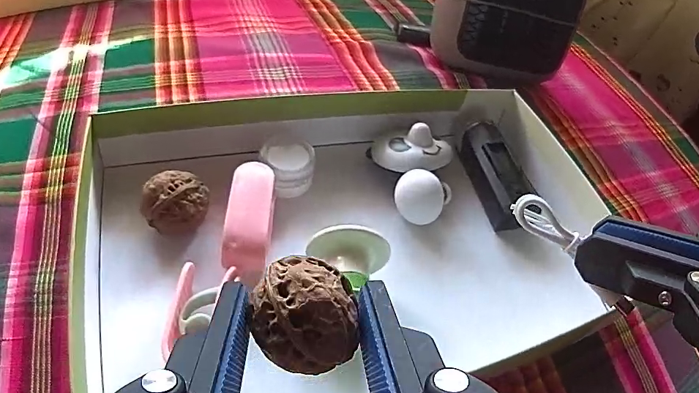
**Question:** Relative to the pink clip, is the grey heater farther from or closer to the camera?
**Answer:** farther

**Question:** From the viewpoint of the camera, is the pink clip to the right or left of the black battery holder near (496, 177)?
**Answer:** left

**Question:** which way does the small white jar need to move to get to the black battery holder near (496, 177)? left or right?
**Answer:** right

